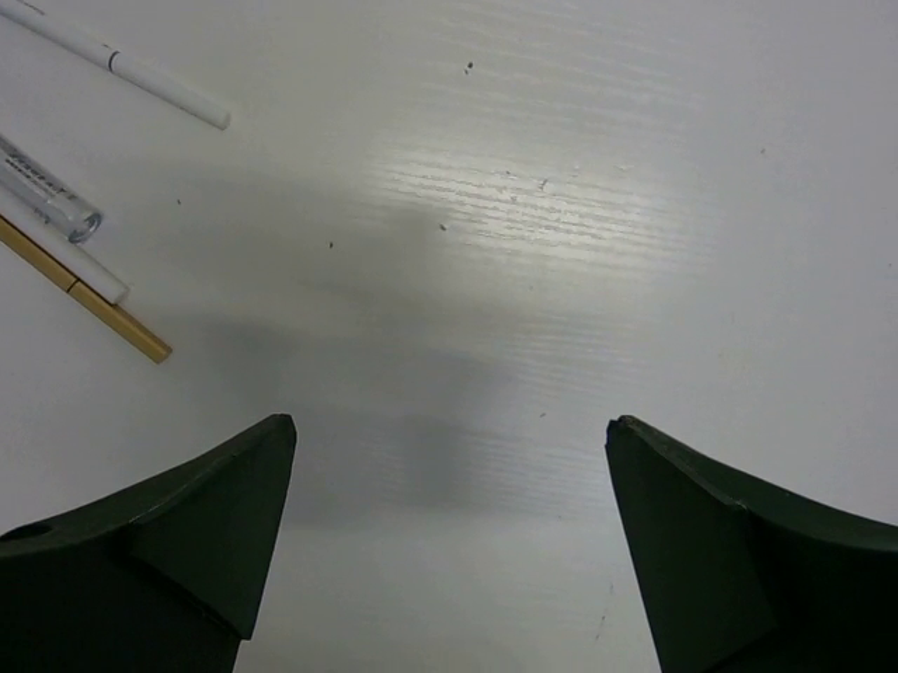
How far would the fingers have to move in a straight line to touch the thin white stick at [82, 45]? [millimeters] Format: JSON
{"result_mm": 179}
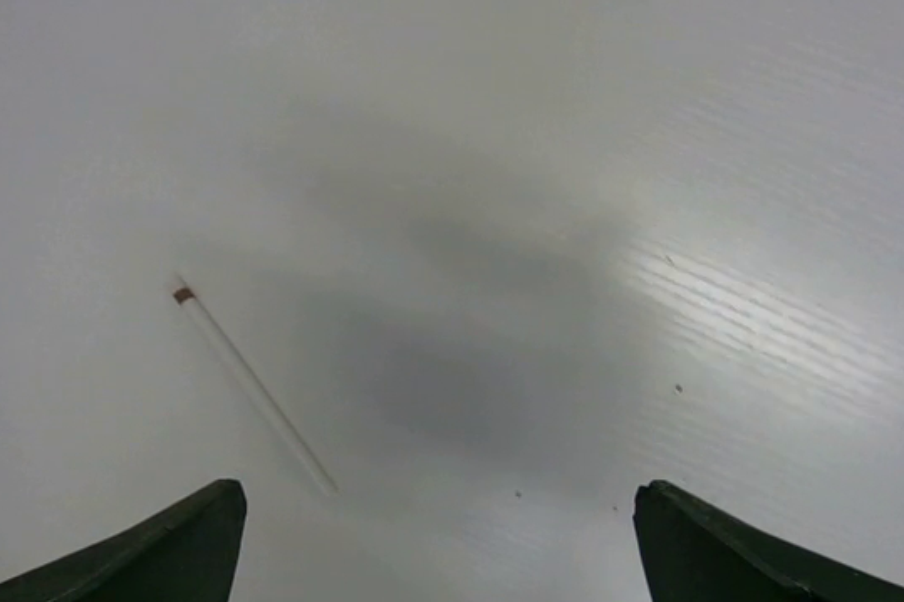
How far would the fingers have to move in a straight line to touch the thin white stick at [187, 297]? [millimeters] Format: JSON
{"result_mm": 211}
